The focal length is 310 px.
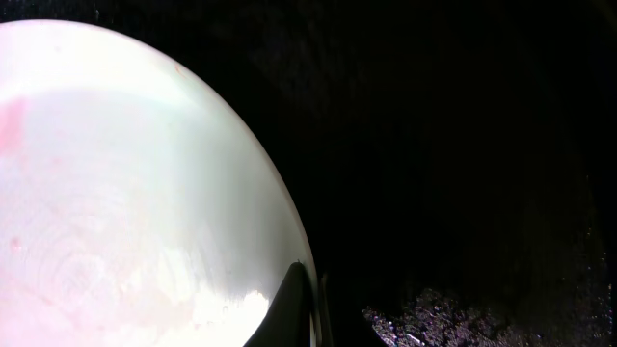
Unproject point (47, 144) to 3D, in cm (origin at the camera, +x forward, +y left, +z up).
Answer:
(11.2, 9.3, 1.0)

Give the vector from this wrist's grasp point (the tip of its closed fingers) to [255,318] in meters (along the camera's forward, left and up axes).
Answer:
(0.010, 0.016, -0.014)

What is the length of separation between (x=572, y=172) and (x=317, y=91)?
0.252 feet

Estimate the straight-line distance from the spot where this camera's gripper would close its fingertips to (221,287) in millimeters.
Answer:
30

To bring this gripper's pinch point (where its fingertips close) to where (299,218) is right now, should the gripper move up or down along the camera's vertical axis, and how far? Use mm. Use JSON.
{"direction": "up", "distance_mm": 20}

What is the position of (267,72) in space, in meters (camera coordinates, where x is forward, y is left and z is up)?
(0.101, 0.012, 0.032)

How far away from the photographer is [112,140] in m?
0.107

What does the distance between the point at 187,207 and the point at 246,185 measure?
2.2cm

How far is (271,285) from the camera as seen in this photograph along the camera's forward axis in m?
0.102

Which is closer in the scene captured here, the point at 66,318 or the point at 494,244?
the point at 494,244

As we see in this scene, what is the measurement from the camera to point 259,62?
101 mm

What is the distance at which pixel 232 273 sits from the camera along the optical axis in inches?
4.07

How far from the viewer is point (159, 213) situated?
10.6 centimetres

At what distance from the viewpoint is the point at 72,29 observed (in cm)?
10.2

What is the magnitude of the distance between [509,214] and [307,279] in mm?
62

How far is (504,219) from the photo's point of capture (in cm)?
9.1

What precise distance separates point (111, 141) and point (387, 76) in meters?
0.094

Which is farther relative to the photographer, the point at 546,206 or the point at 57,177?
the point at 57,177

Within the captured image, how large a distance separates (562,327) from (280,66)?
4.51 inches

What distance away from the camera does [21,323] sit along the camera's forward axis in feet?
0.390

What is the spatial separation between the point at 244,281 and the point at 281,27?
83 mm

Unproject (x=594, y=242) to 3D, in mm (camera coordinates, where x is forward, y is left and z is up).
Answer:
(87, -81, -20)

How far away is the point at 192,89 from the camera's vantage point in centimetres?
9.9

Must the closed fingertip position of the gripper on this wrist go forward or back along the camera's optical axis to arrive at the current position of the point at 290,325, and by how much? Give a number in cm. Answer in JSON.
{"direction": "back", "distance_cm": 3.1}
